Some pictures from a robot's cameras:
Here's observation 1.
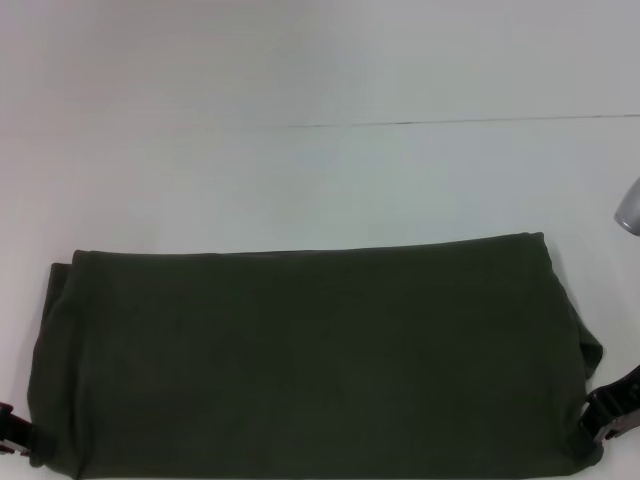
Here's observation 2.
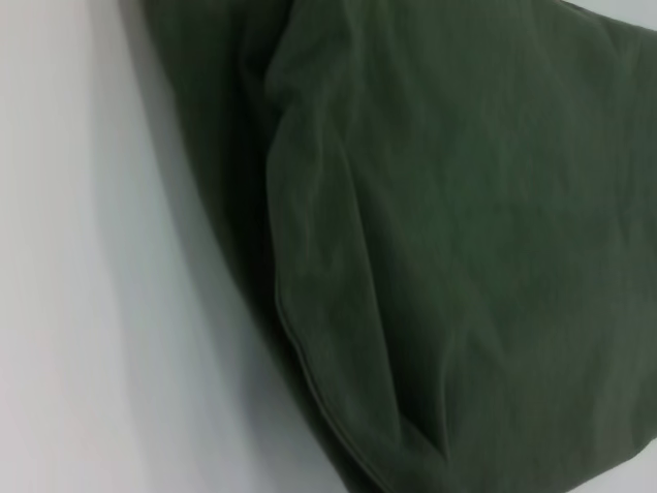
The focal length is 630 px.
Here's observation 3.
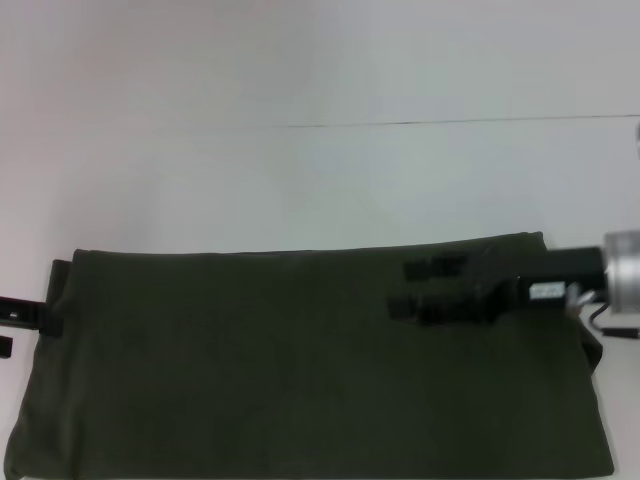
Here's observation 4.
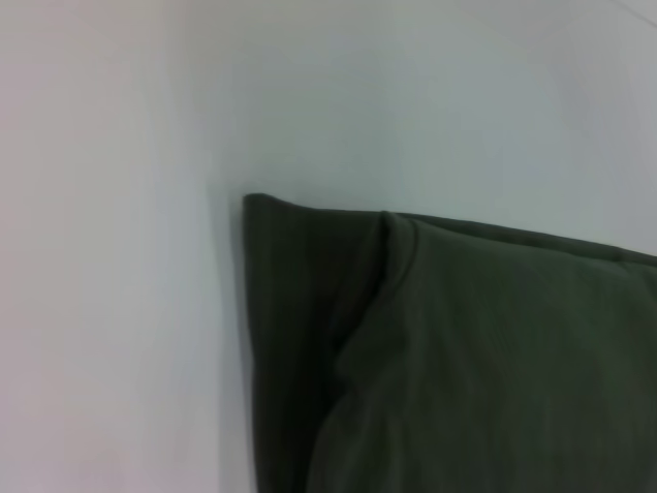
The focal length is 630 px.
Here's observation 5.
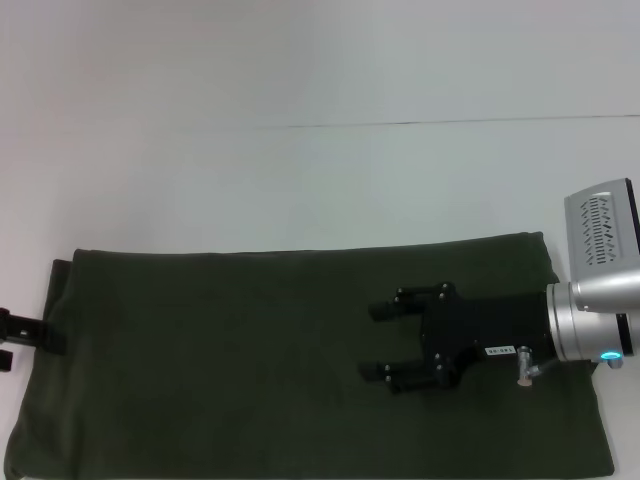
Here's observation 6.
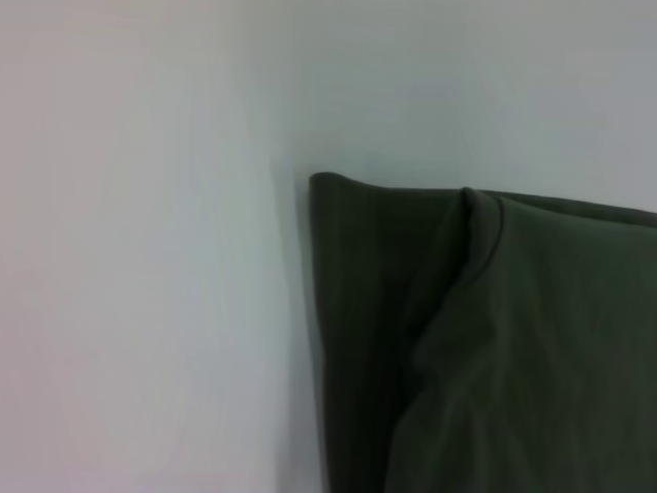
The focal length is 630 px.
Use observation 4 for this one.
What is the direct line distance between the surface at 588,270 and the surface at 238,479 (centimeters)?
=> ~23.1cm
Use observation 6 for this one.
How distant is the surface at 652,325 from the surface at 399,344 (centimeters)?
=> 14.1cm
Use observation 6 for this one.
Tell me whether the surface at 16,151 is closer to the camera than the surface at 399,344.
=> yes
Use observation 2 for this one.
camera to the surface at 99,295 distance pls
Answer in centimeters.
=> 16.9cm.
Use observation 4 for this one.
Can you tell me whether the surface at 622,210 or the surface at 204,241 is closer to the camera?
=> The surface at 204,241.
